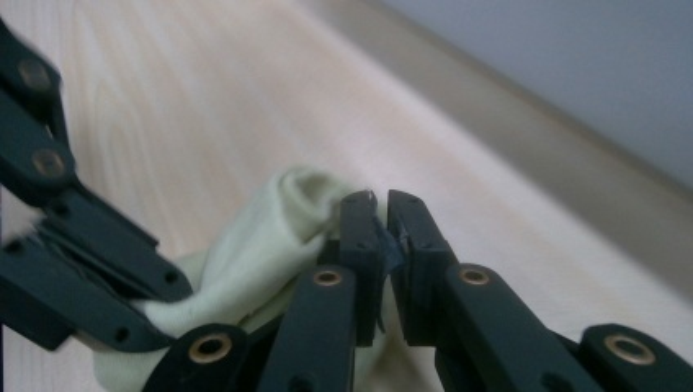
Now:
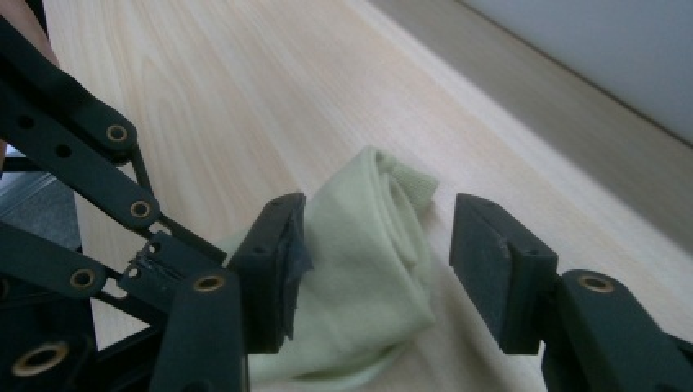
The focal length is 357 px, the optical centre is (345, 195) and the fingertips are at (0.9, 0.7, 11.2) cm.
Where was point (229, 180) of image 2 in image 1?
[180, 208]
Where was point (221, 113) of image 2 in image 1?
[176, 138]
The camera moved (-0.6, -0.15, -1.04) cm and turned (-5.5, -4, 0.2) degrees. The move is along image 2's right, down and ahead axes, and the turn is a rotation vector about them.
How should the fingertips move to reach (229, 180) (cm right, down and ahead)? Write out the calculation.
Match in image 1: (180, 208)
Lens distortion: small
Corrected for the turn = (180, 208) rotated by (5.5, 4, -0.2) degrees = (209, 174)
Disparity in x = 209 − 229 = -20 px
Pixels from centre = 209 − 345 = -136 px
Depth = (focal length × move right − pixels from centre × move ahead) / disparity = (357 × (-0.6) − (-136) × (-1.04)) / (-20) = (-214.2 − 141.44) / (-20) = -355.64 / (-20) = 17.8 cm
Right of the camera = (x − centre x) × depth / focal length = (229 − 345) × 17.8 / 357 = -5.8 cm
Down from the camera = (y − centre y) × depth / focal length = (180 − 195) × 17.8 / 357 = -0.7 cm
From the fingertips = (right, down, depth) − fingertips = (-5.8, -0.7, 17.8) − (0.9, 0.7, 11.2) = (-6.7, -1.4, 6.6) cm
Would the fingertips close on that exact spot? no
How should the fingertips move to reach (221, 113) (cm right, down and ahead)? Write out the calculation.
Match in image 1: (176, 138)
Lens distortion: small
Corrected for the turn = (176, 138) rotated by (5.5, 4, -0.2) degrees = (202, 105)
Disparity in x = 202 − 221 = -19 px
Pixels from centre = 202 − 345 = -143 px
Depth = (focal length × move right − pixels from centre × move ahead) / disparity = (357 × (-0.6) − (-143) × (-1.04)) / (-19) = (-214.2 − 148.72) / (-19) = -362.92 / (-19) = 19.1 cm
Right of the camera = (x − centre x) × depth / focal length = (221 − 345) × 19.1 / 357 = -6.6 cm
Down from the camera = (y − centre y) × depth / focal length = (113 − 195) × 19.1 / 357 = -4.4 cm
From the fingertips = (right, down, depth) − fingertips = (-6.6, -4.4, 19.1) − (0.9, 0.7, 11.2) = (-7.5, -5.1, 7.9) cm
Would the fingertips close on that exact spot? no
